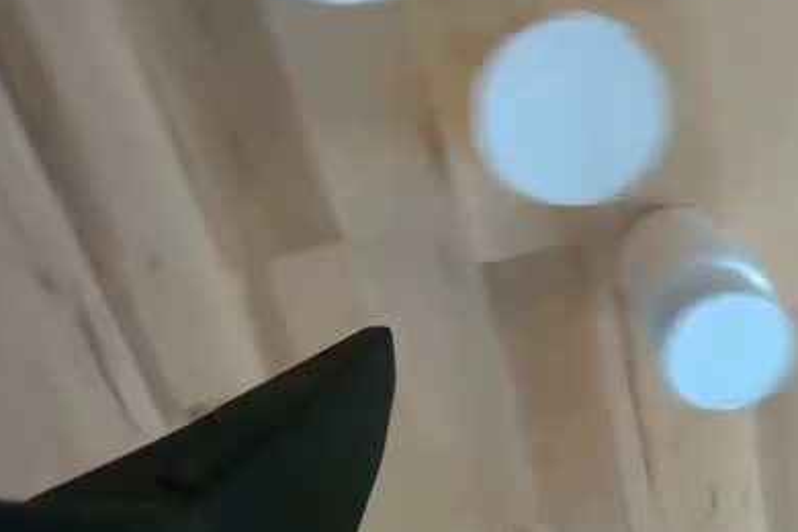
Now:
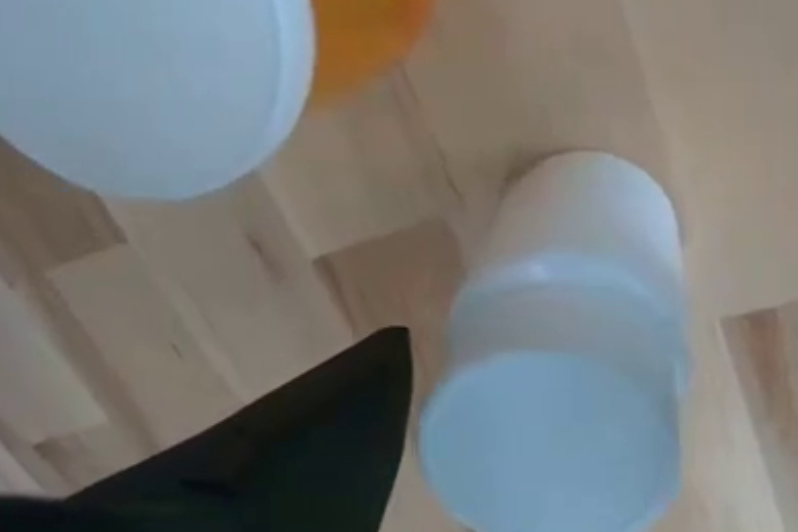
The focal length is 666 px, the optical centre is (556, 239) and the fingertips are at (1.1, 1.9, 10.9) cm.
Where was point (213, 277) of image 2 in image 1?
[403, 274]
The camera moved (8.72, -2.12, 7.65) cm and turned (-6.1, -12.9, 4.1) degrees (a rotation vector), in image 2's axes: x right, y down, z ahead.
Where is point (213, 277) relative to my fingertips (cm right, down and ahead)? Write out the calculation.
Same point in image 1: (403, 274)
Lens distortion: small
Without the rotation = (403, 274) rotated by (6.1, 12.9, -4.1) degrees = (556, 208)
Parallax in x = 556 − 213 = 343 px
Pixels from centre = 556 − 556 = 0 px
Depth = (focal length × move right − pixels from centre × move ahead) / parallax = (666 × 8.72 − 0 × 7.65) / 343 = (5807.52 − 0) / 343 = 5807.52 / 343 = 16.9 cm
Right of the camera = (x − centre x) × depth / focal length = (213 − 556) × 16.9 / 666 = -8.7 cm
Down from the camera = (y − centre y) × depth / focal length = (277 − 239) × 16.9 / 666 = 1.0 cm
From the fingertips = (right, down, depth) − fingertips = (-8.7, 1.0, 16.9) − (1.1, 1.9, 10.9) = (-9.8, -0.9, 6.0) cm
Would closing now pinch that exact spot? no
